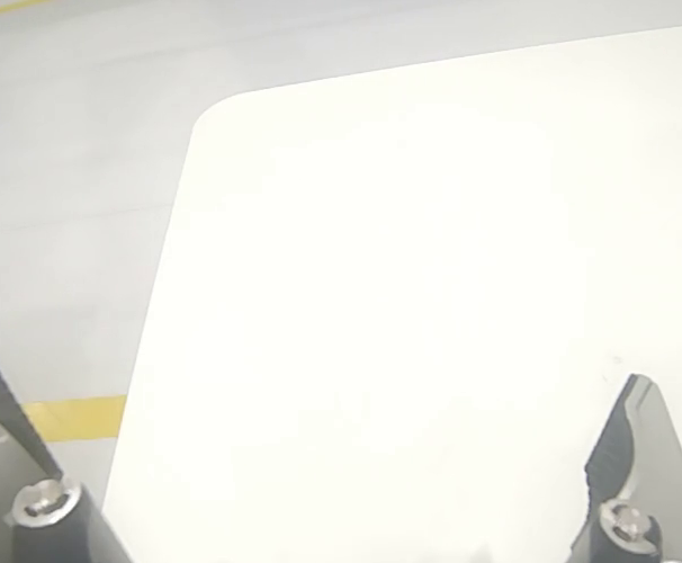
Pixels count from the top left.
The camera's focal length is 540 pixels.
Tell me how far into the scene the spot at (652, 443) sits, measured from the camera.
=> Roughly 0.093 m.
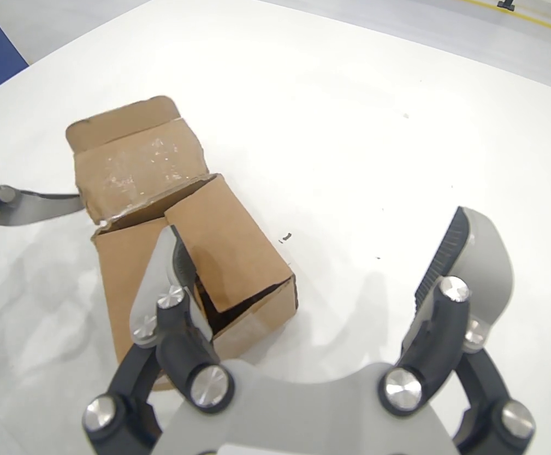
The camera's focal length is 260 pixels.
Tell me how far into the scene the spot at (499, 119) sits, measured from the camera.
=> Roughly 0.279 m.
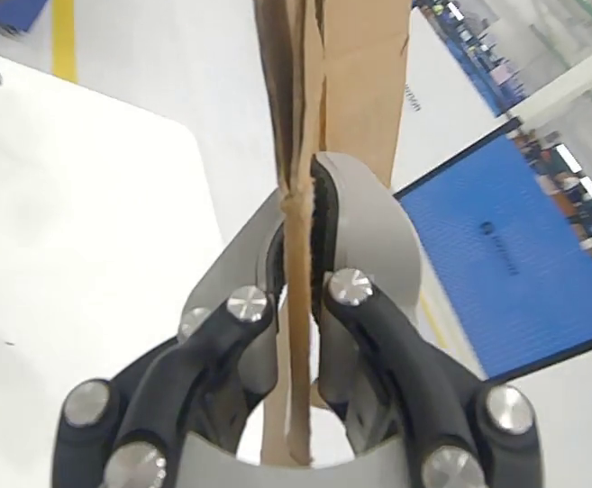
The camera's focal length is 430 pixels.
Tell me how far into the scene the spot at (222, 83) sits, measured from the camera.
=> Roughly 2.787 m.
